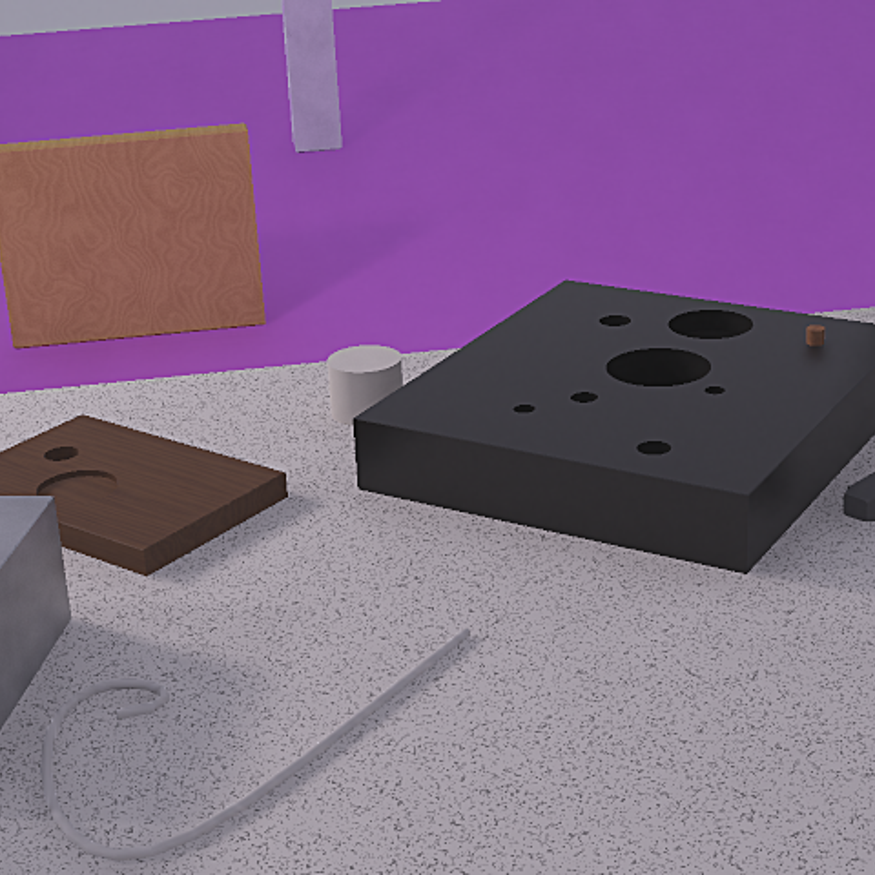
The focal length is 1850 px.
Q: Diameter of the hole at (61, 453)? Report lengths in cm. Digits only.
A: 2
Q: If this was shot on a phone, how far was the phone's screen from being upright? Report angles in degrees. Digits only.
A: 24
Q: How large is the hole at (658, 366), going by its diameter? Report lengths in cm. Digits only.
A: 5
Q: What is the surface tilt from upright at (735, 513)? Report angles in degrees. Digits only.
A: 0
